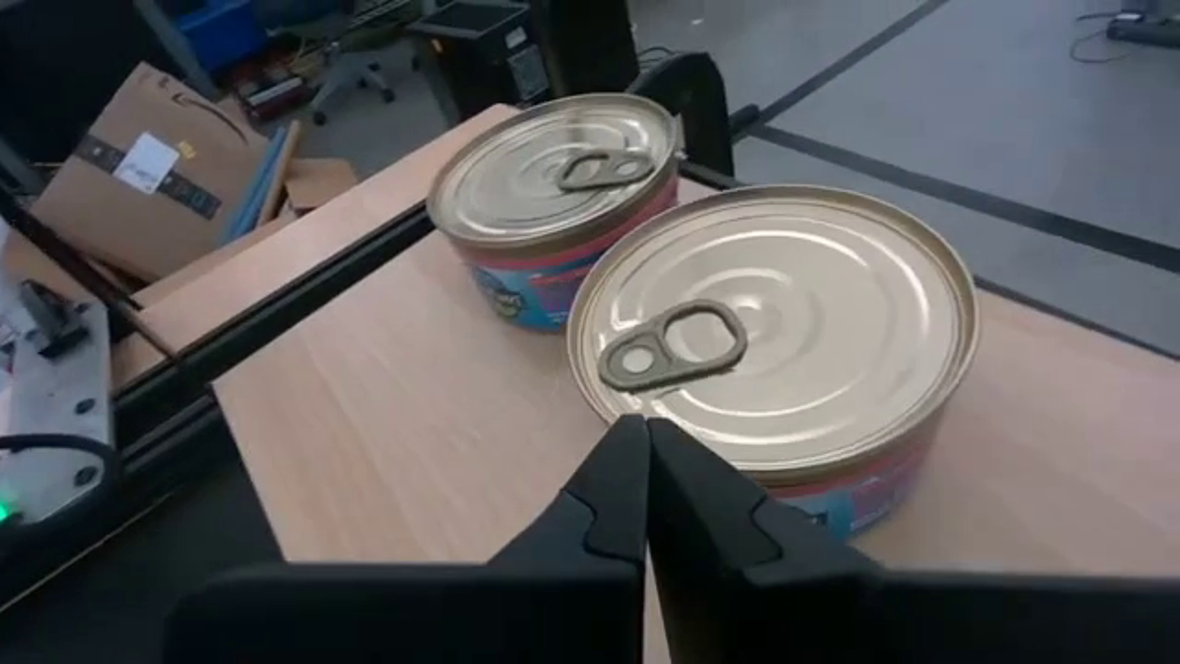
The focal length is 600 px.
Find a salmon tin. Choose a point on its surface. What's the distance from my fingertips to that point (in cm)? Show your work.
Where the fingertips would meet: at (645, 438), depth ≈ 10.9 cm
Salmon tin: at (563, 177), depth ≈ 19.9 cm
Forward = object depth - fingertip depth = 19.9 - 10.9 = 9.0 cm
Right of the fingertips ≈ -1.8 cm
Down from the fingertips ≈ -7.1 cm
Distance = √(forward² + right² + down²) = √(9.0² + (-1.8)² + (-7.1)²) = 11.6 cm
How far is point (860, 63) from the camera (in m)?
2.080
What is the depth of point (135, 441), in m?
0.272
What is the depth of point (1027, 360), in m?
0.159
